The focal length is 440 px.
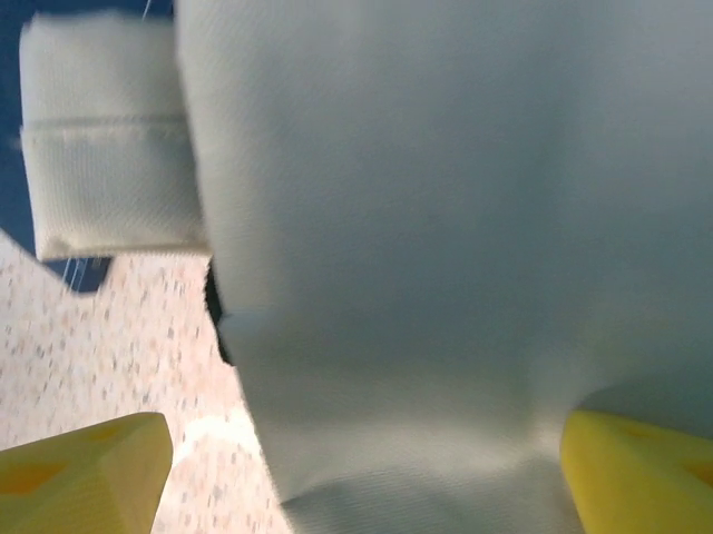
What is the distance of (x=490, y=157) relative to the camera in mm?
80

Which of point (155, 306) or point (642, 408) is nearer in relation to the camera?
point (642, 408)

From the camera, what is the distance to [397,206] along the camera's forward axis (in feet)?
0.270

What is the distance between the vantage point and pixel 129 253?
0.095 m

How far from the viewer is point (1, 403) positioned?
226 millimetres

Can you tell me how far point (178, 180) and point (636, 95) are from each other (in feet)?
0.291

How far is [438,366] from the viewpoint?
8.9 centimetres

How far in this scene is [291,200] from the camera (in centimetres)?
8.2

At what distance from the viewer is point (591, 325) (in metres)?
0.085

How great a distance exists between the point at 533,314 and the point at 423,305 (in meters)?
0.022

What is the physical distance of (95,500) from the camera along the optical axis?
0.070 metres

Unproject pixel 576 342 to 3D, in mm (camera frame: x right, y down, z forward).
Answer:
(43, 14, 86)

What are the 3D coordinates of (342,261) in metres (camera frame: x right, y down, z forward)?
(-0.003, -0.002, 0.085)

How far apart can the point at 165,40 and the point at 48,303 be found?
0.158m

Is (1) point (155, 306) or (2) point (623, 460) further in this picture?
(1) point (155, 306)

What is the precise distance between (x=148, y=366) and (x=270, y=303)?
0.377 feet

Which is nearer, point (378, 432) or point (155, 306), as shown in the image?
point (378, 432)

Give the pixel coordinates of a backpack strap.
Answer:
[111,144]
